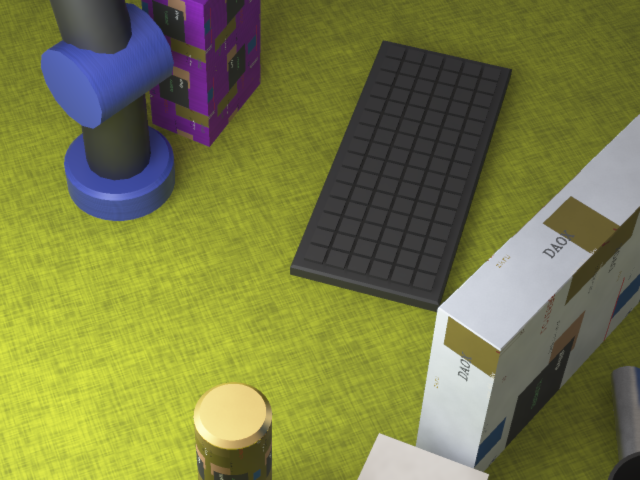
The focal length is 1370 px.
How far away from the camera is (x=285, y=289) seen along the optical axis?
1.16 m

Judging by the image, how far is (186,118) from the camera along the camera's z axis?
1246 mm

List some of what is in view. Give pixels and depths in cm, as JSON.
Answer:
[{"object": "keyboard", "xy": [404, 177], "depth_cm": 122.0}]

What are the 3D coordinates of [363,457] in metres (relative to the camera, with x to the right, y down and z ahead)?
(0.034, 0.168, 1.054)

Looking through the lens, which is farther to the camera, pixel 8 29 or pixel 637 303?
pixel 8 29

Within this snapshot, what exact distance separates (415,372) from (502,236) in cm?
16.8

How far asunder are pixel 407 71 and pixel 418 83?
1.9cm

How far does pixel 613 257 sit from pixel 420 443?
0.673ft

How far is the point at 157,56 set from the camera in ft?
3.63

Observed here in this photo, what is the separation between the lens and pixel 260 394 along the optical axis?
930 mm

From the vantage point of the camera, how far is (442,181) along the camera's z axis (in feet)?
4.00

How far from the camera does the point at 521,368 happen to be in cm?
96.9

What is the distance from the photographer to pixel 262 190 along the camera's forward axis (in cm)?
122.8

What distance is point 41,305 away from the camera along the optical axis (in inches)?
44.81

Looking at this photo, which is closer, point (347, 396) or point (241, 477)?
point (241, 477)

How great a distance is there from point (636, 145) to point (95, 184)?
459mm

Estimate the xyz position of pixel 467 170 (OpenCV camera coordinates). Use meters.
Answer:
(0.133, -0.063, 1.228)

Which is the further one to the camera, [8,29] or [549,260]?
[8,29]
